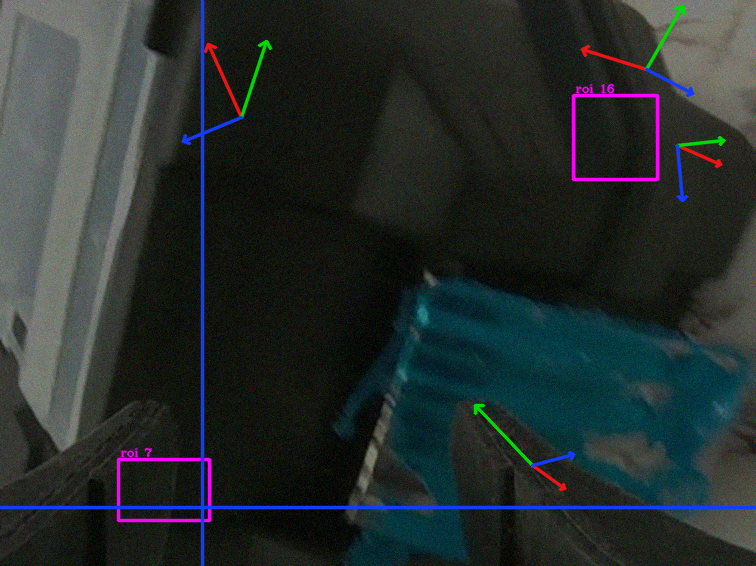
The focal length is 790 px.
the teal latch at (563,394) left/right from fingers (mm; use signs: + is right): 56
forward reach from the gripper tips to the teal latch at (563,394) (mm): 21
